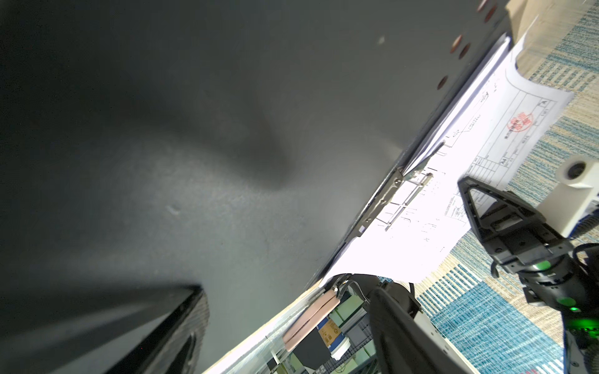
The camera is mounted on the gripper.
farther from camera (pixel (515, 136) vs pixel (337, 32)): Pixel (515, 136).
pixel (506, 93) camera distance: 22.1 cm.
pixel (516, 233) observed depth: 25.9 cm.
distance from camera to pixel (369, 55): 6.4 cm.
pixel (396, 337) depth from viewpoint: 6.9 cm.
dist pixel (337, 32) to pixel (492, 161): 32.4 cm.
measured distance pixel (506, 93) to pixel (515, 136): 6.2 cm.
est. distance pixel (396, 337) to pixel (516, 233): 30.8 cm.
